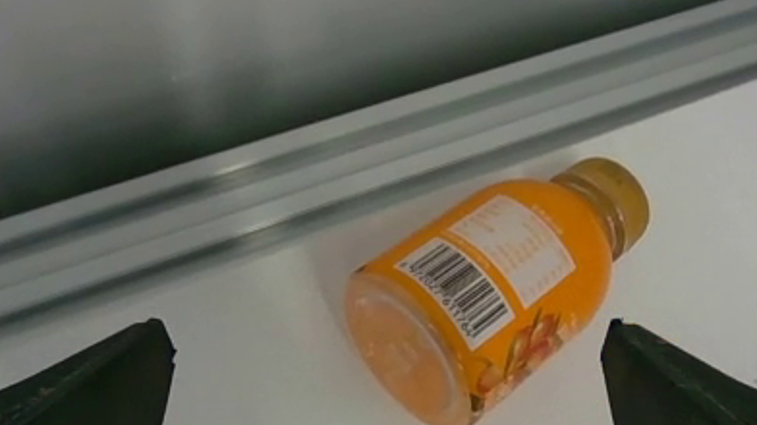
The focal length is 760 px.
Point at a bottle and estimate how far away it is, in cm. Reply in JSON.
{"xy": [470, 304], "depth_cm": 22.7}
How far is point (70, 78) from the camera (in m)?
0.33
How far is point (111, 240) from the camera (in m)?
0.31
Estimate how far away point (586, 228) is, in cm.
26.1
